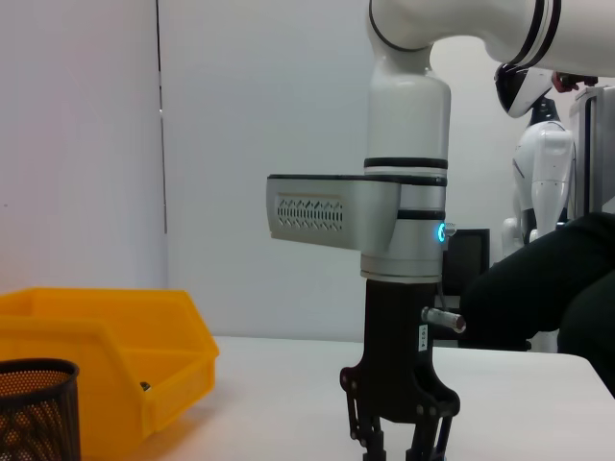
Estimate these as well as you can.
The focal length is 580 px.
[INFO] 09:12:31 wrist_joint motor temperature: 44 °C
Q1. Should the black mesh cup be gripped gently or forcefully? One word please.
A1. Gently

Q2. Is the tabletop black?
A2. No, the tabletop is white.

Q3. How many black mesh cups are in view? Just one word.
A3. One

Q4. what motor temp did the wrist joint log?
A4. 44 °C

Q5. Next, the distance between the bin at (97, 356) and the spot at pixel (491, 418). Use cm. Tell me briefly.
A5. Estimated: 35.3 cm.

